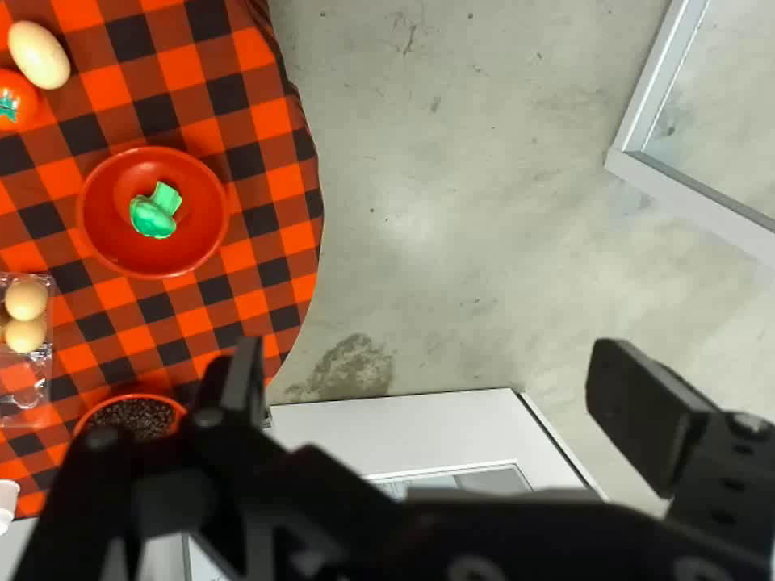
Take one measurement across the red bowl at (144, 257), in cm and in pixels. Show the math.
Real span ≈ 16.0 cm
Opposite edges: (77, 213), (227, 213)
Span in pixels = 227 − 77 = 150 px
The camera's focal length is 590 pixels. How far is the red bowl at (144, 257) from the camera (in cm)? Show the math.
Distance from the camera = focal length × real span ÷ span in pixels = 590 × 16.0 ÷ 150 = 62.9 cm
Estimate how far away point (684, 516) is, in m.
0.084
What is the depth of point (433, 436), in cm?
164.2
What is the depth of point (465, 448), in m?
1.621
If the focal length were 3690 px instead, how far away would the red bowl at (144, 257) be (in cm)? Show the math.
Distance from the camera = focal length × real span ÷ span in pixels = 3690 × 16.0 ÷ 150 = 393.6 cm
